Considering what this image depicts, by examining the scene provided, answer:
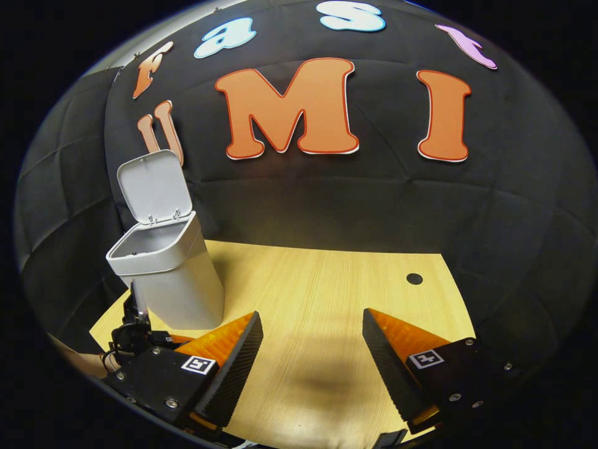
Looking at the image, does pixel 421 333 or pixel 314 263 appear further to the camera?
pixel 314 263

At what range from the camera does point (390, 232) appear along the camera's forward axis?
0.630 meters

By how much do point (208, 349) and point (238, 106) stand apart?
0.594 meters

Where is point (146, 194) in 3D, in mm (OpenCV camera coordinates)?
(-397, -90, 416)

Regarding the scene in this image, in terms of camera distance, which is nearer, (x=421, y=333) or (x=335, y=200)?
(x=421, y=333)

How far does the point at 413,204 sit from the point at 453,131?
11.32 inches

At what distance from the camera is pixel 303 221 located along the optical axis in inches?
26.59

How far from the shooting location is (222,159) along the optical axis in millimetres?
574

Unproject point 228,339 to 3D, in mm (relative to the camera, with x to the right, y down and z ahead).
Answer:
(-44, 79, 100)

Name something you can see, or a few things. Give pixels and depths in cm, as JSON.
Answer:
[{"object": "bin", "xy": [175, 280], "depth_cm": 36.2}, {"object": "light wooden table", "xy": [327, 274], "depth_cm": 65.0}]

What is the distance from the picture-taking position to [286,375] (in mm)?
333

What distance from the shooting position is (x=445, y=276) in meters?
0.555

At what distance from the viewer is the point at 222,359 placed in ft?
0.256

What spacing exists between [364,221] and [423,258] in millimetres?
310

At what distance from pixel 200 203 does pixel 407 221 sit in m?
0.750

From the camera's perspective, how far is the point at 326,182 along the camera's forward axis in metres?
0.567

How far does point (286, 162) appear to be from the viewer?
551 millimetres

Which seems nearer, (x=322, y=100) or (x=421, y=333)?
(x=421, y=333)
